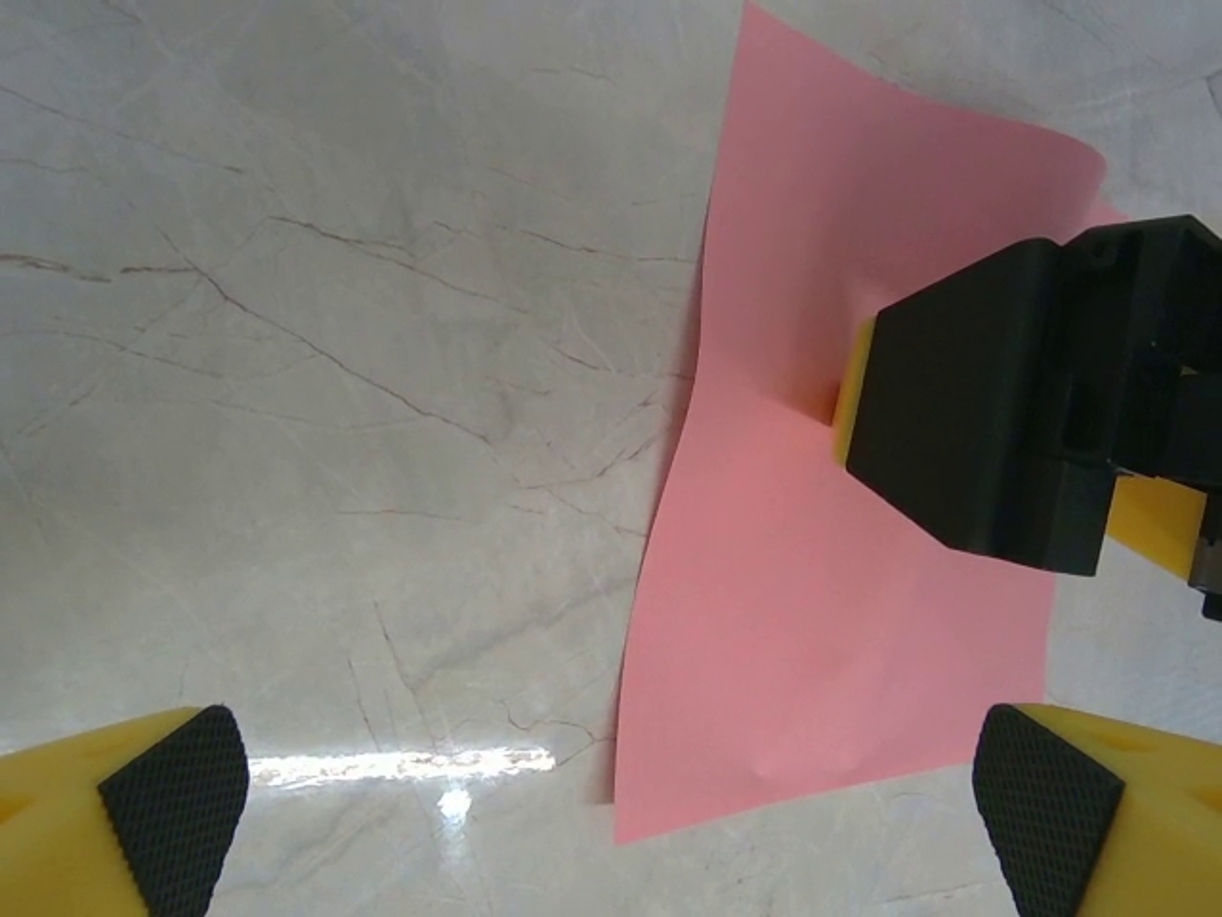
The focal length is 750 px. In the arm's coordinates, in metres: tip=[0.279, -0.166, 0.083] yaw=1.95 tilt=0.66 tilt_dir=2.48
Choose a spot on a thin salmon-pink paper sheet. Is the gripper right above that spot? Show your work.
Thin salmon-pink paper sheet: at (816, 648)
Going straight down, the gripper lands at: (417, 602)
Offset right in the image ≈ 0.115 m
Offset up in the image ≈ -0.035 m
Image right, in the arm's axes = (cos(yaw), sin(yaw)) = (cos(1.95), sin(1.95)) = (-0.370, 0.929)
Image up, in the arm's axes = (-sin(yaw), cos(yaw)) = (-0.929, -0.370)
Move = offset right × image right + offset up × image up = 0.115 × (-0.370, 0.929) + (-0.035) × (-0.929, -0.370) = (-0.010, 0.120) m
Target = tip + move = (0.279, -0.166) + (-0.010, 0.120) = (0.269, -0.046) m
Distance to move = √((-0.010)² + 0.120²) = 0.120 m
Lined up (within 0.02 m)? 0.120 ≥ 0.02, so no
